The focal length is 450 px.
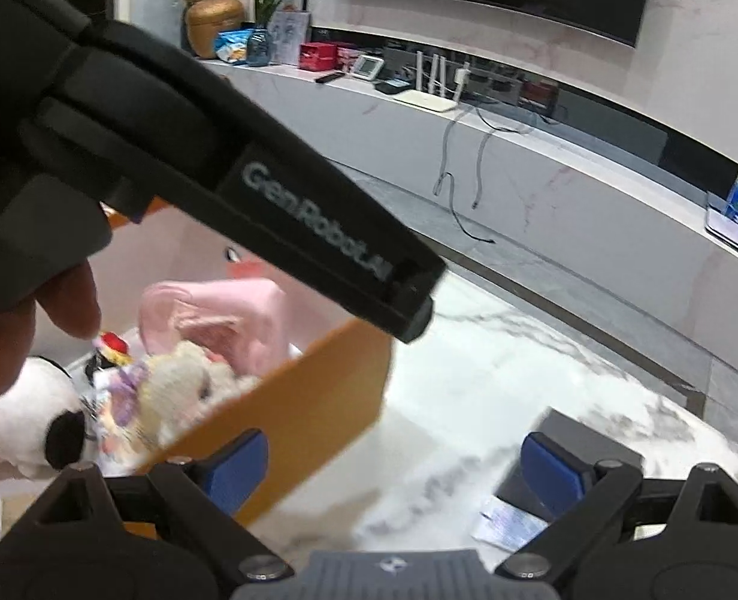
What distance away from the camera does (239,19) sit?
1886 millimetres

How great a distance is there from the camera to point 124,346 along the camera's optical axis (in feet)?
1.057

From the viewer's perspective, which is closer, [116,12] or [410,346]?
[410,346]

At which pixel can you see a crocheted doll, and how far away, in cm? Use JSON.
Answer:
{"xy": [177, 382], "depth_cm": 22.4}

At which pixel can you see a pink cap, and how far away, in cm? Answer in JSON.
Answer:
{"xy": [224, 310], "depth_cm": 28.2}

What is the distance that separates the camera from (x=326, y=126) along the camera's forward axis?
1611 mm

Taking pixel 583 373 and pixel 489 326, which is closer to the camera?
pixel 583 373

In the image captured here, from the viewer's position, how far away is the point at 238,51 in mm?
1811

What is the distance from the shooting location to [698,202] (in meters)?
1.123

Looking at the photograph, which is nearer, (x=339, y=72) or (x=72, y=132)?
(x=72, y=132)

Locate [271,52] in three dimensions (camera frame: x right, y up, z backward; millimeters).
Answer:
(-457, 1135, -1801)

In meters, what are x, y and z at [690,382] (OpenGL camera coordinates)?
(0.826, -0.200, -0.927)

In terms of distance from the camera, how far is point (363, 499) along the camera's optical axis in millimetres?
271

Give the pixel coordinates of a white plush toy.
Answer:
(15, 424)

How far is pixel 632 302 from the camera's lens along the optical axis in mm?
1141

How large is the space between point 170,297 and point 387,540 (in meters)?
0.215

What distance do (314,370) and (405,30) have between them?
5.425 ft

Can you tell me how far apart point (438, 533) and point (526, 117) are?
1.416 m

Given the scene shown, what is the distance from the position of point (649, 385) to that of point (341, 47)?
5.606 ft

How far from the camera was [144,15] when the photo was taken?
1.920 meters
